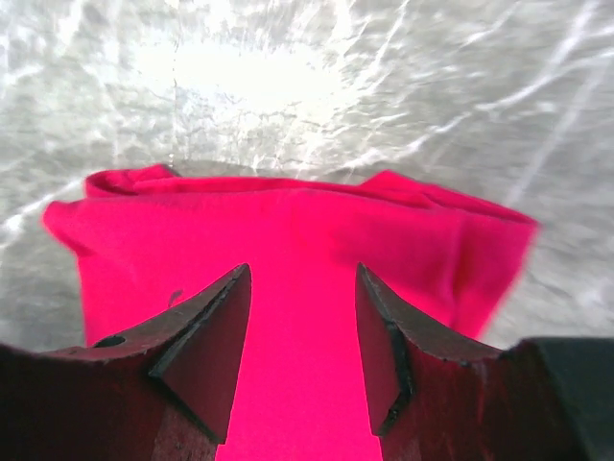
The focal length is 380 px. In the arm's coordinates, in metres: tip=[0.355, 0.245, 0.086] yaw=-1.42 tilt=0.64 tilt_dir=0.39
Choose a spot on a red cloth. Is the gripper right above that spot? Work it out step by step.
Red cloth: at (152, 234)
Spot straight below the gripper: (326, 233)
Error right in the picture ≈ -0.102 m
Error up in the picture ≈ -0.003 m
Picture right, in the arm's axes = (cos(yaw), sin(yaw)) = (cos(-1.42), sin(-1.42)) = (0.150, -0.989)
Picture up, in the arm's axes = (-sin(yaw), cos(yaw)) = (0.989, 0.150)
Move = error right × picture right + error up × picture up = -0.102 × (0.150, -0.989) + (-0.003) × (0.989, 0.150) = (-0.018, 0.100) m
New position = tip + move = (0.355, 0.245) + (-0.018, 0.100) = (0.337, 0.345) m
Distance to move = √((-0.018)² + 0.100²) = 0.102 m
Lined up (within 0.02 m)? 0.102 ≥ 0.02, so no
